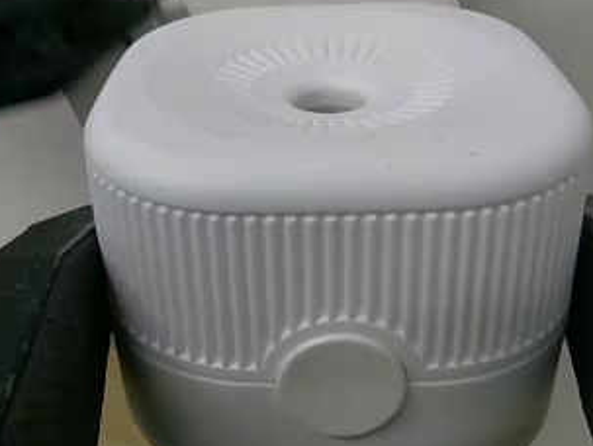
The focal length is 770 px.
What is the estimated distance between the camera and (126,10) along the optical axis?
15.4cm

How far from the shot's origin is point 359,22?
0.11 meters

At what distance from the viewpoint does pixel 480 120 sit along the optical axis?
0.08 meters

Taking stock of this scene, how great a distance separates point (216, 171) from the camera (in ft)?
0.23

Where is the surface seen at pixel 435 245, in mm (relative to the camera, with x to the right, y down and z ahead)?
(13, 2, 72)

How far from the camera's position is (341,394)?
78 millimetres

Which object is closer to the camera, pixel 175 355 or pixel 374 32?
pixel 175 355

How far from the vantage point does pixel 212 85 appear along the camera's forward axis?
9.1 cm

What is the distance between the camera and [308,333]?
7.6cm

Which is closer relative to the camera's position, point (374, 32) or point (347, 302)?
point (347, 302)

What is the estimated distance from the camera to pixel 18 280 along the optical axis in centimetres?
7.5

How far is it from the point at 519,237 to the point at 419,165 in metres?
0.01

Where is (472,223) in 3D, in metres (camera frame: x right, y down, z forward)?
(0.016, 0.000, 0.072)

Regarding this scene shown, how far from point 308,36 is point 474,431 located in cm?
5.6

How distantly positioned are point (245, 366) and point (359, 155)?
0.02 metres

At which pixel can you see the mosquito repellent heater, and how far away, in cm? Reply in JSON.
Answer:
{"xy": [335, 190], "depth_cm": 7.0}
